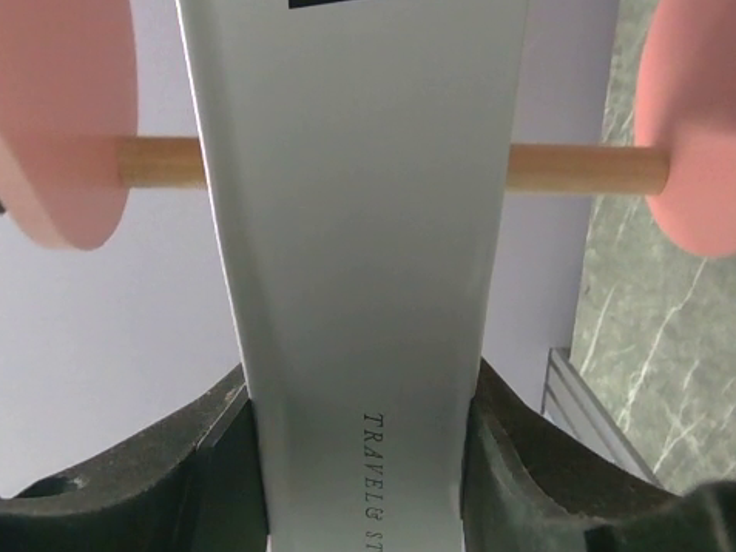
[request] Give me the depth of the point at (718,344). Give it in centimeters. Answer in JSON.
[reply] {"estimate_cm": 39.1}
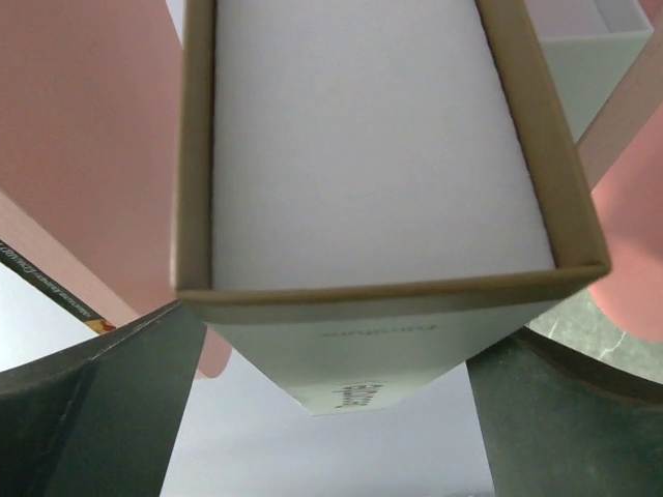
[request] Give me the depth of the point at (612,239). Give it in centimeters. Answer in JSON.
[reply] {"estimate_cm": 35.7}
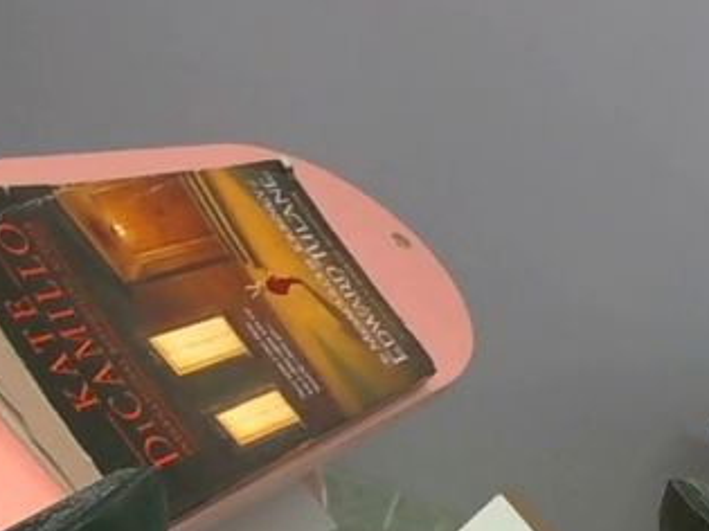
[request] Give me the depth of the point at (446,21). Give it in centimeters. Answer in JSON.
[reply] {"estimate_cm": 71.7}
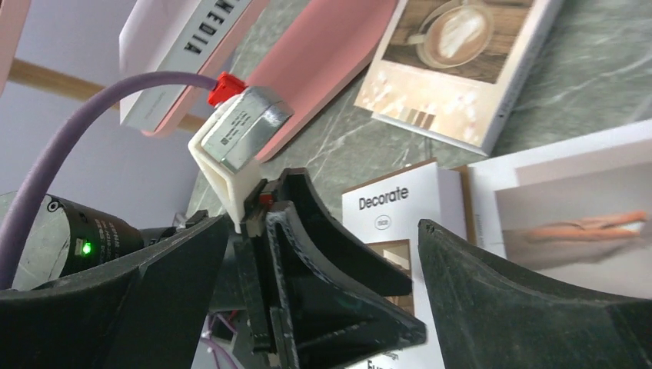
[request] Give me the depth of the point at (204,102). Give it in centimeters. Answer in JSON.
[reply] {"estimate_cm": 74.9}
